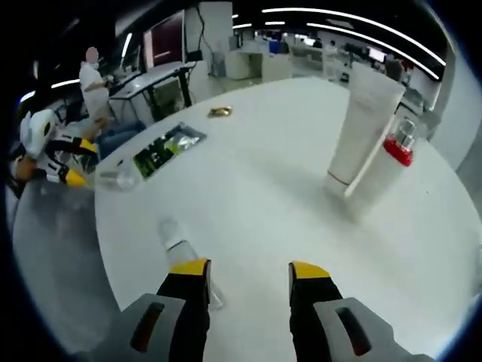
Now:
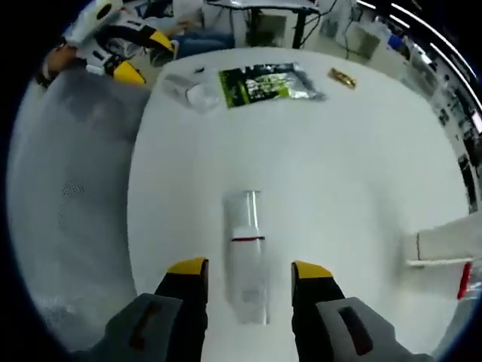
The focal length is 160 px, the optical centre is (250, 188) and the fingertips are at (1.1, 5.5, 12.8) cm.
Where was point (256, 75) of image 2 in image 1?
[156, 147]
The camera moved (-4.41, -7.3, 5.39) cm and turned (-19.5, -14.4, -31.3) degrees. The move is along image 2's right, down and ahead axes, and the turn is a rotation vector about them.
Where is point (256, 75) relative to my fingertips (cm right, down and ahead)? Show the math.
Match in image 1: (156, 147)
Lens distortion: too large to triangulate
Depth ≈ 22.2 cm
Right of the camera ≈ 0.9 cm
Down from the camera ≈ -19.2 cm
Offset = (right, down, depth) − fingertips = (0.9, -19.2, 22.2) − (1.1, 5.5, 12.8) = (-0.2, -24.7, 9.4) cm
If I closed now, would that point be between the fingertips? no
